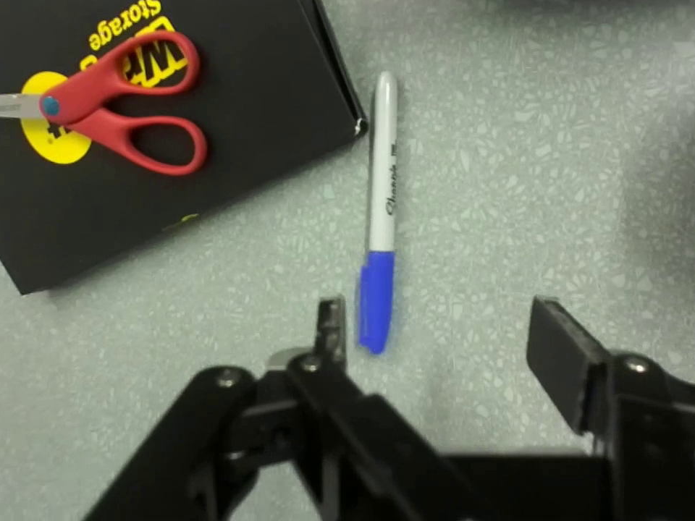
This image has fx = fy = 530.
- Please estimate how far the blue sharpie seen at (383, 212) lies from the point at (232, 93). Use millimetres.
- 95 mm
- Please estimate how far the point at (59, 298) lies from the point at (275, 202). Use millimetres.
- 181 mm
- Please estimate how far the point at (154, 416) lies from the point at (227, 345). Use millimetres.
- 77 mm
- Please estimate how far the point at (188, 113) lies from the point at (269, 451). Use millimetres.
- 202 mm
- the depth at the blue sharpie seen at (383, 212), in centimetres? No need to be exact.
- 26 cm
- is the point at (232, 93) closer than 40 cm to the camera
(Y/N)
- Y
